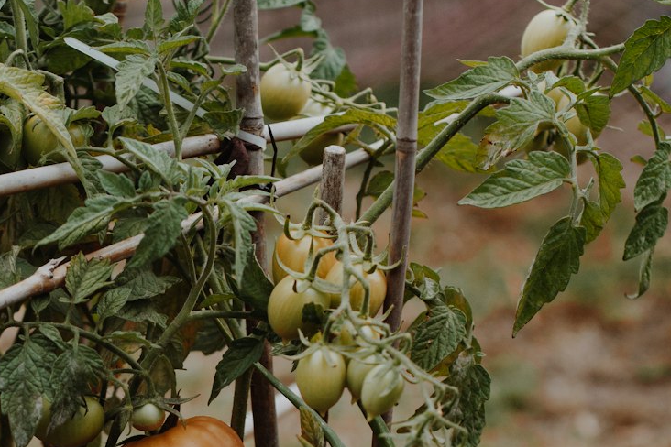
How far off is the cluster of green tomato near (347, 332) from whoever took this picture? I need it in cm. A rough figure will do. Answer in JSON.
Answer:
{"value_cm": 99}
